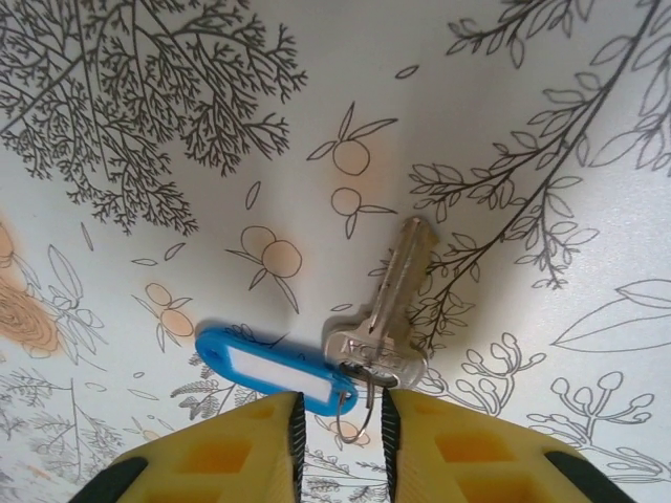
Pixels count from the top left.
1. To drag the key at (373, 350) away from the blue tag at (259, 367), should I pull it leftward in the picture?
No.
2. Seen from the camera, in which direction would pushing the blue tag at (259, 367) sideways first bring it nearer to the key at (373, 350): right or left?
Right.
